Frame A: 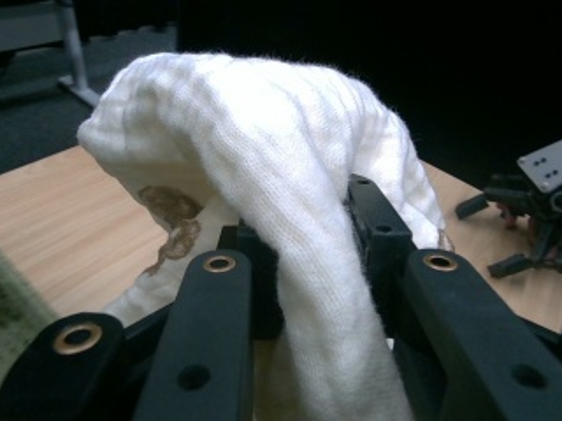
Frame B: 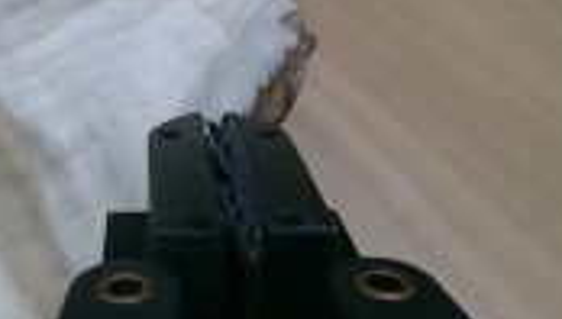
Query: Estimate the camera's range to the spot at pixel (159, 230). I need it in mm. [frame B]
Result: 74 millimeters
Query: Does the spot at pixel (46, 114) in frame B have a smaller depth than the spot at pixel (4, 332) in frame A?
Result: yes
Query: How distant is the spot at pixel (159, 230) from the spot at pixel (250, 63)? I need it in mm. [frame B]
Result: 62 millimeters
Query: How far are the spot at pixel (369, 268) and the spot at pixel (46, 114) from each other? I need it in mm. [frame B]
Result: 79 millimeters
